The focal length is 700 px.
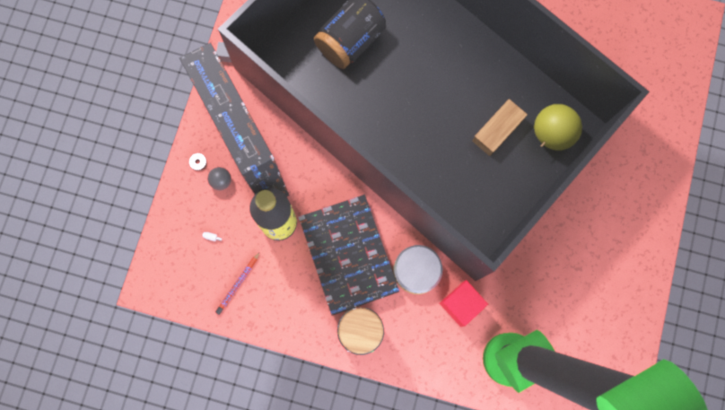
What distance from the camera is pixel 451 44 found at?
4.375 feet

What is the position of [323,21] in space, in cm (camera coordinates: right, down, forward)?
(-7.5, -35.2, 133.8)

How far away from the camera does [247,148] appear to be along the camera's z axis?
1.02 meters

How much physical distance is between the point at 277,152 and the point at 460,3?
45.9cm

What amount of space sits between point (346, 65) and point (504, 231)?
420mm

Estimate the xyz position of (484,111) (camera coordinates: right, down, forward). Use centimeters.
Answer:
(23.0, -17.5, 130.8)

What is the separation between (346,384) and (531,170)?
1.03 meters

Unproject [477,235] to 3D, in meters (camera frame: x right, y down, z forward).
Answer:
(0.209, 0.055, 1.261)

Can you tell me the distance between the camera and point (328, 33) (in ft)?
4.10

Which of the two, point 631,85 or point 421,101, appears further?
point 421,101

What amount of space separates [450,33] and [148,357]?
4.361 ft

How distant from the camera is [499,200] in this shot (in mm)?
1275

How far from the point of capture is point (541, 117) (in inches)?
48.90

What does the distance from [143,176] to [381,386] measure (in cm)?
97.3

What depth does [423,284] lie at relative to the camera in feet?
3.97

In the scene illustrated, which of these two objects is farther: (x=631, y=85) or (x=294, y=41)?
(x=294, y=41)

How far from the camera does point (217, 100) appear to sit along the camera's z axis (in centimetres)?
103.1

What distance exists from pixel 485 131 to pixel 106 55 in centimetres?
147.1

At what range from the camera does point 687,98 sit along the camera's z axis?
1322 mm

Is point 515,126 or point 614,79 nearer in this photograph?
point 614,79

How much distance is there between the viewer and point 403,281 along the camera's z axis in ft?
3.97
